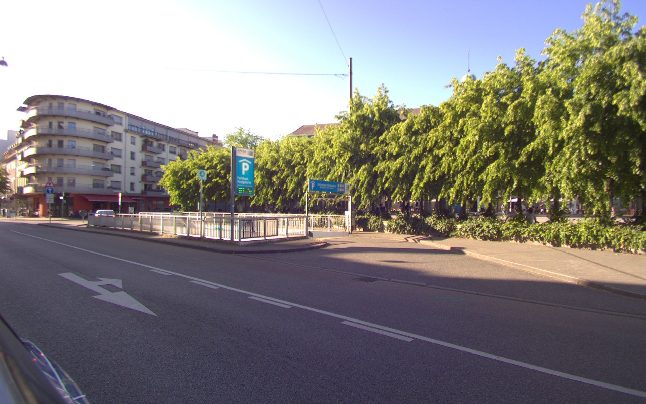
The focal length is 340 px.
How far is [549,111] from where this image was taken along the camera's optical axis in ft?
36.8

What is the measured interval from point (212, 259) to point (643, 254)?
1345 cm

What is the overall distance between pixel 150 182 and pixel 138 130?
9.67 m

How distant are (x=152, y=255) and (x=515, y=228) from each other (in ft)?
44.8

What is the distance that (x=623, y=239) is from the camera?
35.0 feet

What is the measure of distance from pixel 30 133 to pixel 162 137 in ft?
71.7

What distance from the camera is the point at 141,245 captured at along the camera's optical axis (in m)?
14.6

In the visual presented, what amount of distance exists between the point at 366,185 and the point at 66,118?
174 ft

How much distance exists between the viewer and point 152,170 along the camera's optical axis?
6712cm

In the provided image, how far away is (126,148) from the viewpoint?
2396 inches

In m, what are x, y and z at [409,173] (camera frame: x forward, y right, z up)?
(16.78, 4.58, 1.31)

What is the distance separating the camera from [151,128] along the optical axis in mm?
66631

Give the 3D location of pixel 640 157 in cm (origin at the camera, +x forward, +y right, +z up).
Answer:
(966, 928, 120)

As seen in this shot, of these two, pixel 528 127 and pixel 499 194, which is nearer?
pixel 528 127

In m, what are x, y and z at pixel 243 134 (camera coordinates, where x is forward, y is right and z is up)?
(56.97, -12.62, 10.87)

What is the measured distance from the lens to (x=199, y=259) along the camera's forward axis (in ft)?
34.5

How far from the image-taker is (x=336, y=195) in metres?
22.4

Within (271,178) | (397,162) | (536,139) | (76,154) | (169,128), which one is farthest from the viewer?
(169,128)

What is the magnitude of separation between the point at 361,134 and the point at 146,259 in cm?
1356

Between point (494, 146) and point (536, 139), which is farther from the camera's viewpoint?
point (494, 146)

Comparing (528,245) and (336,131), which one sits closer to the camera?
(528,245)

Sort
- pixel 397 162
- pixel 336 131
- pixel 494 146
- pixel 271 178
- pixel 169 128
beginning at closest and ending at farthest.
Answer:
pixel 494 146, pixel 397 162, pixel 336 131, pixel 271 178, pixel 169 128

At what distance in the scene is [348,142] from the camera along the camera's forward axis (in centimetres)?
2013
